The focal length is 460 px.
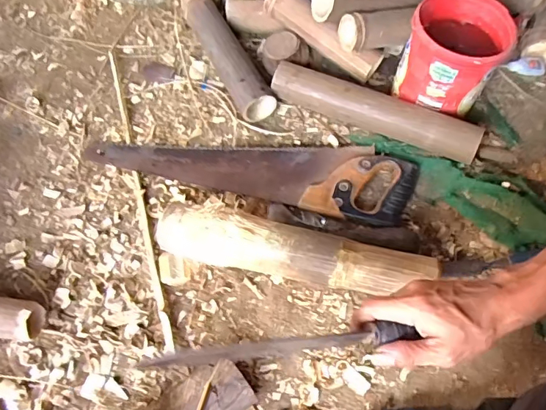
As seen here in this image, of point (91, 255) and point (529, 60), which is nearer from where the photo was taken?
point (91, 255)

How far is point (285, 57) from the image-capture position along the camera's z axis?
2.515 ft

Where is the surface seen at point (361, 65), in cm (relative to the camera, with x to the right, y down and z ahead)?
(14.3, -22.4, 75.2)

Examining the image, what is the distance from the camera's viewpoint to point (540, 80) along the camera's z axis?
80.4 centimetres

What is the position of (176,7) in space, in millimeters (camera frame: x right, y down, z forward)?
(-184, -374, 895)

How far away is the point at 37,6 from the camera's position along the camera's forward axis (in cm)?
90.7

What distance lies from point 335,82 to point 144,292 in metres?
0.421

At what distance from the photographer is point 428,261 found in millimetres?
567

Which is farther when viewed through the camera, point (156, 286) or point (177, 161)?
point (177, 161)

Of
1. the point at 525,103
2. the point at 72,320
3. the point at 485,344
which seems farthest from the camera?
the point at 525,103

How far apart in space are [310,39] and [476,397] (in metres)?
0.588

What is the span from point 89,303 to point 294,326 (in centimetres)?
27.9

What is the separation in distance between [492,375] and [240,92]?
1.782 feet

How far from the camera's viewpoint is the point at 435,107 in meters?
0.710

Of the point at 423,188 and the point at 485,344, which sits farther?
the point at 423,188

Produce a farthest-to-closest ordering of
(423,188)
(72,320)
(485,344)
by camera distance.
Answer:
(423,188)
(72,320)
(485,344)

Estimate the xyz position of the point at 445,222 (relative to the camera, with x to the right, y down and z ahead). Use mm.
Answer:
(251, 26, 671)

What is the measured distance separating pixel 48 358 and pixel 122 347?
0.315ft

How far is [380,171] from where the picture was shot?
707mm

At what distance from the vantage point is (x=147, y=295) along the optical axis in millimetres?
628

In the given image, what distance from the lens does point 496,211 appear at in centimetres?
65.7

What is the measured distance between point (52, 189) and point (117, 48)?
0.299 metres

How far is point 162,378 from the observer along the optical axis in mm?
580
